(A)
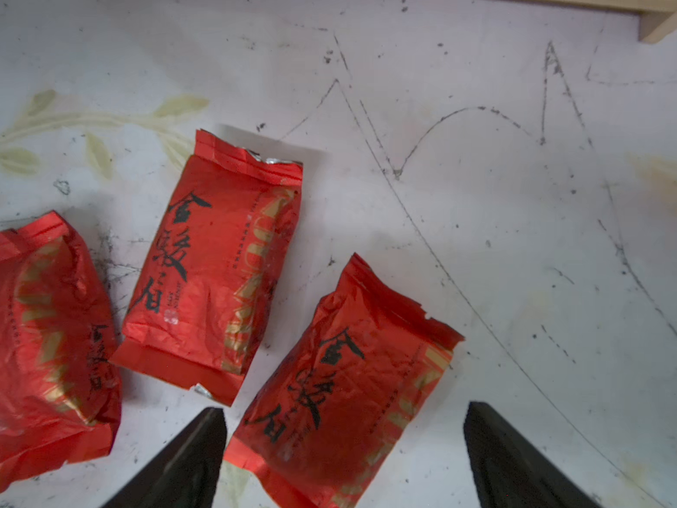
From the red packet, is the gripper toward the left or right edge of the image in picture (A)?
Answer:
Right
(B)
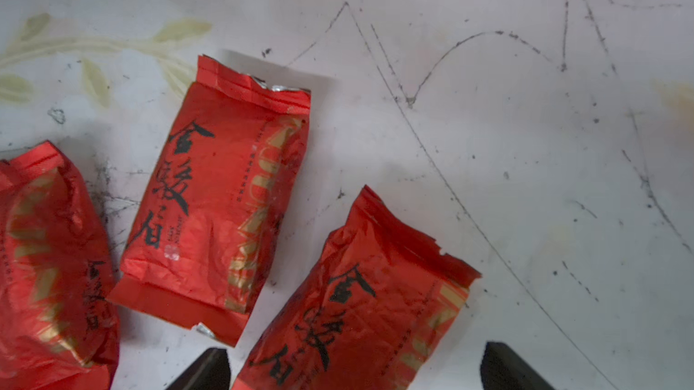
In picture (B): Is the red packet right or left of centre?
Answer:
Left
